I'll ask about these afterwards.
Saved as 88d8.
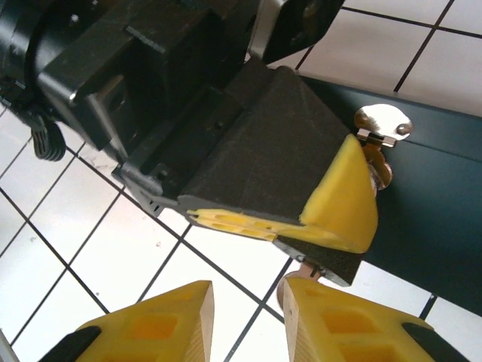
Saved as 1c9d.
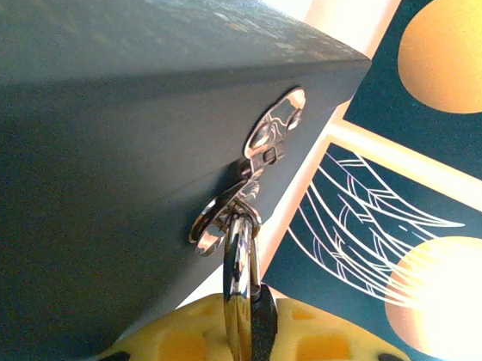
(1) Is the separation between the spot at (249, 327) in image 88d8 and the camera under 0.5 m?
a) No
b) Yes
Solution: b)
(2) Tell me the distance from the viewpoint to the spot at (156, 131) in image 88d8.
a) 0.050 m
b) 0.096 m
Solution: b)
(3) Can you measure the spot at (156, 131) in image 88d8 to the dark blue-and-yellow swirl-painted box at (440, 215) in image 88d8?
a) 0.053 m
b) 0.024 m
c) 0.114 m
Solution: c)
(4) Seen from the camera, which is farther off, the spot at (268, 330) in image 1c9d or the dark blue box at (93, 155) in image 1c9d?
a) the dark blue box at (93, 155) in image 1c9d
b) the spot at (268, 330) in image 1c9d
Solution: b)
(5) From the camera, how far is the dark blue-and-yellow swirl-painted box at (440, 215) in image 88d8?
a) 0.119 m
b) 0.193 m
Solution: a)
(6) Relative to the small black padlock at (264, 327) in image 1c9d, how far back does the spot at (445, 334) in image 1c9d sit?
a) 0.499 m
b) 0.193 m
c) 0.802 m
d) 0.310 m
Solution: a)
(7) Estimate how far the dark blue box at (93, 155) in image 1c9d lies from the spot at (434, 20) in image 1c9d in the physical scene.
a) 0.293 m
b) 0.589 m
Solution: b)
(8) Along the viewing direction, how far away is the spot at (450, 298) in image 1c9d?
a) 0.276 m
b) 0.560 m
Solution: b)
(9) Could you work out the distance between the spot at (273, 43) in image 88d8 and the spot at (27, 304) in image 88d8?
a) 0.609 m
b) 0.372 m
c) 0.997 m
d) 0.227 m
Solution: b)
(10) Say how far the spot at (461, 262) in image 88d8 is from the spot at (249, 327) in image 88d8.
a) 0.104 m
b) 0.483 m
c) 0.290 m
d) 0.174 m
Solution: d)
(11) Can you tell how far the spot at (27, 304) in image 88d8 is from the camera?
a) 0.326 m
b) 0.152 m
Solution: a)
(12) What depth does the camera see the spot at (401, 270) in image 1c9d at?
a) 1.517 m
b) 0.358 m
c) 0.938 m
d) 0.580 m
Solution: d)
